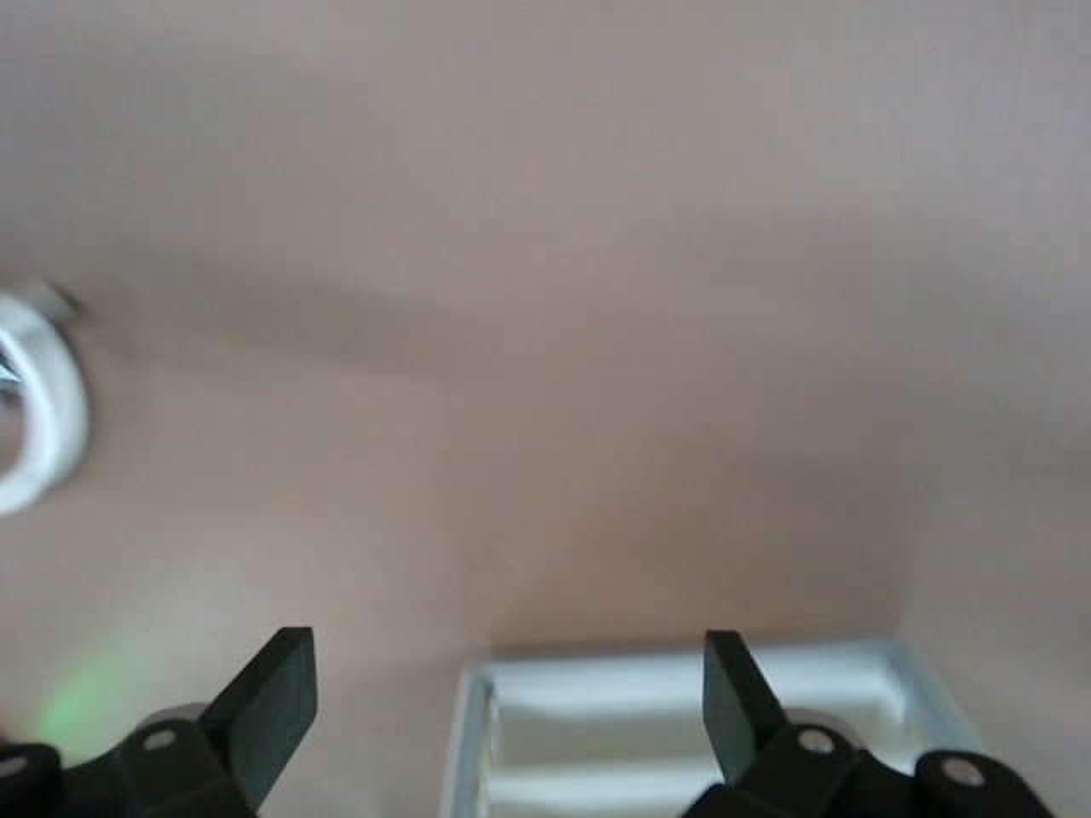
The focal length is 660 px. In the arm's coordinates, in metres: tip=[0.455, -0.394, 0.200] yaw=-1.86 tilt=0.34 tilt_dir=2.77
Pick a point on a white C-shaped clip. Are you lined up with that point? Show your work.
White C-shaped clip: pixel (46, 379)
Where the gripper would land: (541, 372)
Gap right in the picture ≈ -0.258 m
Gap up in the picture ≈ 0.005 m
Picture right, in the arm's axes = (cos(yaw), sin(yaw)) = (cos(-1.86), sin(-1.86)) = (-0.285, -0.958)
Picture up, in the arm's axes = (-sin(yaw), cos(yaw)) = (0.958, -0.285)
Move = gap right * picture right + gap up * picture up = -0.258 * (-0.285, -0.958) + 0.005 * (0.958, -0.285) = (0.078, 0.246) m
Goal = tip + move = (0.455, -0.394) + (0.078, 0.246) = (0.533, -0.148) m
Distance to move = sqrt(0.078^2 + 0.246^2) = 0.258 m
Lined up (within 0.02 m)? 0.258 >= 0.02, so no
